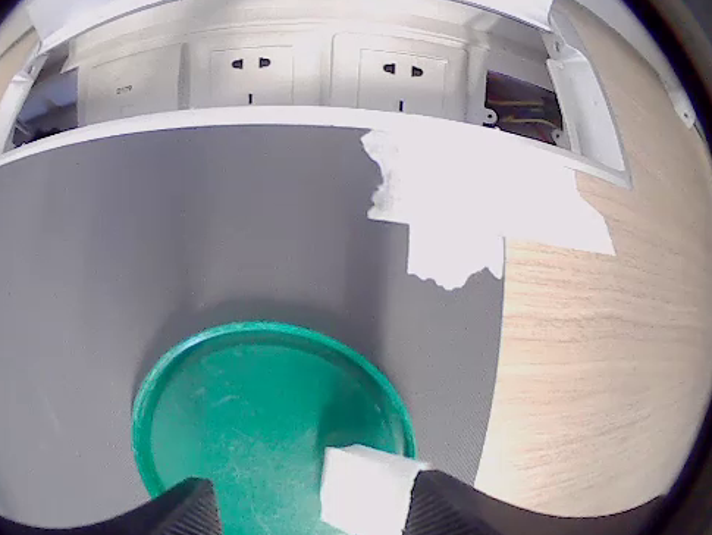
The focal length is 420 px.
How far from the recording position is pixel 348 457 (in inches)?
3.79

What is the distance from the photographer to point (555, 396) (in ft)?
0.364

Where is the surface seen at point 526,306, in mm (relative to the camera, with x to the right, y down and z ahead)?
(51, 11, 113)

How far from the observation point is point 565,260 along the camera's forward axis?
11.5cm

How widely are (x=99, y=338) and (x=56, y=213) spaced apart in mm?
50

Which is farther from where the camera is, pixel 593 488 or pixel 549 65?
pixel 549 65

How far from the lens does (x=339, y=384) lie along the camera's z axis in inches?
4.14

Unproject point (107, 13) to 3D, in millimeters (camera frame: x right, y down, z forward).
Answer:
(-133, -145, 131)

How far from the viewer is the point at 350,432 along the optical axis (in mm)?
104

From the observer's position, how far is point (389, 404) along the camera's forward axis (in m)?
0.103

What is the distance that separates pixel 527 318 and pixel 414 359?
37 millimetres

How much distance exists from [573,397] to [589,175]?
78 mm

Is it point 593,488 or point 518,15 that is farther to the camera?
point 518,15

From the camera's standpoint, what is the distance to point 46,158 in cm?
11.0

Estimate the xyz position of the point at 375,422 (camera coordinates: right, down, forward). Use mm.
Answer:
(6, 41, 104)

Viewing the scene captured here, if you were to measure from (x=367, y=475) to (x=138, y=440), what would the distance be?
0.226 ft

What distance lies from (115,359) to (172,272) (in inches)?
1.37

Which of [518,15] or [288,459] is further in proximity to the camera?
[518,15]

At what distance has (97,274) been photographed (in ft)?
0.353

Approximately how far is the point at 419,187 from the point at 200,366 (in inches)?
3.07

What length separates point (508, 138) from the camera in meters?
0.118
